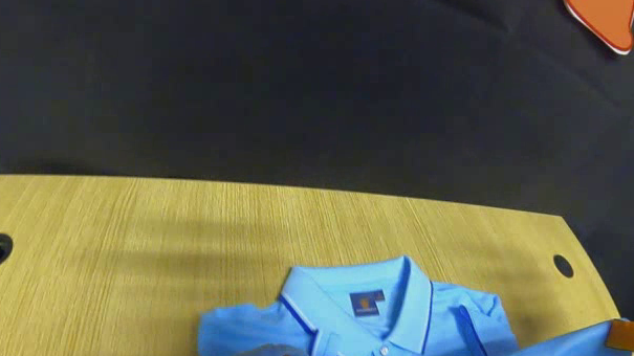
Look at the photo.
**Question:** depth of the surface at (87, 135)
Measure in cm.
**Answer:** 32.8cm.

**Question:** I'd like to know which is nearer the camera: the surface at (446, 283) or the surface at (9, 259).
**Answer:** The surface at (9, 259).

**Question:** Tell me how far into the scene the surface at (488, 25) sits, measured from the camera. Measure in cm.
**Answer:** 29.2cm.

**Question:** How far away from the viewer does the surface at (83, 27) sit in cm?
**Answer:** 23.3cm.

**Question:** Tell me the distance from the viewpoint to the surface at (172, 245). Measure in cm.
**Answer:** 33.9cm.

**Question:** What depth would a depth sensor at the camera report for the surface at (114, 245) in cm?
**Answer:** 31.4cm.

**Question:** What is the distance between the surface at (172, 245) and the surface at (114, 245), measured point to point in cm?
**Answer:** 6.8cm.

